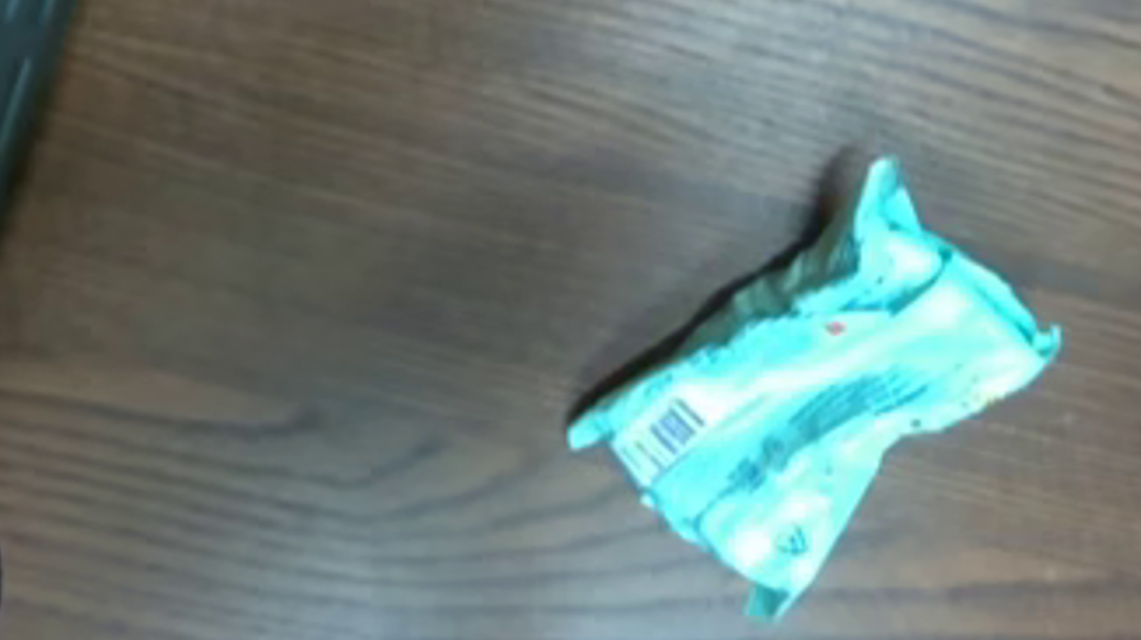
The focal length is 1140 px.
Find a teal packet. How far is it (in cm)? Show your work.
Position in the image: (869, 344)
Edges: (672, 523), (962, 253)
Span in the image = sqrt((962 - 672)^2 + (523 - 253)^2) = 396 px
True span: about 11.2 cm
Distance = focal length * true span / span in the image = 1140 * 11.2 / 396 = 32.2 cm
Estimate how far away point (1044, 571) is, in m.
0.350
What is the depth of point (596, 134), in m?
0.332
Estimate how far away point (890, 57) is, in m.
0.330
